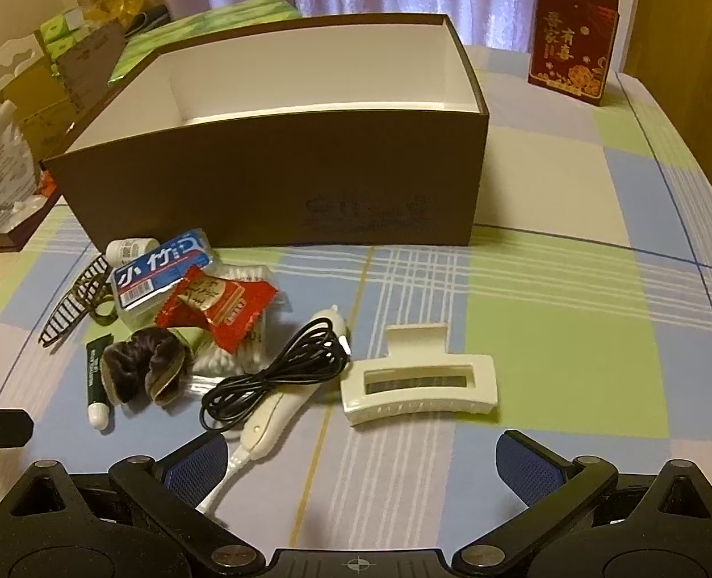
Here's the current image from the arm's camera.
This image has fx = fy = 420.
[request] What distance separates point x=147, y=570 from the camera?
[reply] Its depth is about 46 millimetres.
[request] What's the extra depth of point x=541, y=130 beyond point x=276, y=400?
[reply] Close to 198 millimetres.
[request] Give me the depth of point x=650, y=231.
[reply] 324 millimetres, roughly.
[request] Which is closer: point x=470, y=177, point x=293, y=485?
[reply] Point x=293, y=485 is nearer.
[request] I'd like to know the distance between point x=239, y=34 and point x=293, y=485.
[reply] The distance is about 457 millimetres.
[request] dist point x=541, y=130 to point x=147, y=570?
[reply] Close to 508 millimetres.
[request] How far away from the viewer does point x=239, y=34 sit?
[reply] Approximately 411 millimetres.
